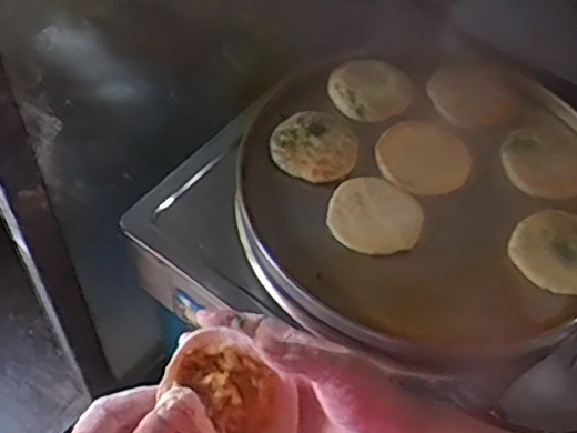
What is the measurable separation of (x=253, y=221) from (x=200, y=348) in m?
0.469

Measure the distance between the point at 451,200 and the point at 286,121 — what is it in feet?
0.848

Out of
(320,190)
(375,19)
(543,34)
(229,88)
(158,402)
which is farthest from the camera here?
(375,19)

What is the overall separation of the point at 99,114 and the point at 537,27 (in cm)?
73.9

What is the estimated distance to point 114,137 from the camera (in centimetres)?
104.3

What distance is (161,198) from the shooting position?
3.252 feet

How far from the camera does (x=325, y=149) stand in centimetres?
101.1

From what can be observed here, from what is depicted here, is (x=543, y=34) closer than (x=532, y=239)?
No

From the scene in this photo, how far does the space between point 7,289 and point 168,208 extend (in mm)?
878

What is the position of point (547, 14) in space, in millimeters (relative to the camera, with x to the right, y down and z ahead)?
(425, -330, 1170)

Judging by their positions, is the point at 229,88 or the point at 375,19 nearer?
the point at 229,88

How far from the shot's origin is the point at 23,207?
85.7 cm

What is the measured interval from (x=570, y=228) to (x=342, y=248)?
0.995 ft

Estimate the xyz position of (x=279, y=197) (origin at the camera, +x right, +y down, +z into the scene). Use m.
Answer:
(-0.013, -0.026, 0.964)

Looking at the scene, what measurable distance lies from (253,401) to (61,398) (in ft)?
3.857

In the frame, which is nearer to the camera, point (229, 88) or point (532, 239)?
point (532, 239)

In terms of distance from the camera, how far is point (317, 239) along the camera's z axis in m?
0.925

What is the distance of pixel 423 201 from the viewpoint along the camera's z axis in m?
0.988

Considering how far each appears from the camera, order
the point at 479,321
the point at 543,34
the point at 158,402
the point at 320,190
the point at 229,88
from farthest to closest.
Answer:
the point at 543,34 → the point at 229,88 → the point at 320,190 → the point at 479,321 → the point at 158,402

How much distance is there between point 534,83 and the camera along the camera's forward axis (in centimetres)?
108.7

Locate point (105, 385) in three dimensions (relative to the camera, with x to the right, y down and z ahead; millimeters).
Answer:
(-349, 324, 1354)

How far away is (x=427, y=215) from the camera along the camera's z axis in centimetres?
97.3

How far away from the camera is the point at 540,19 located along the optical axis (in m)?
1.184
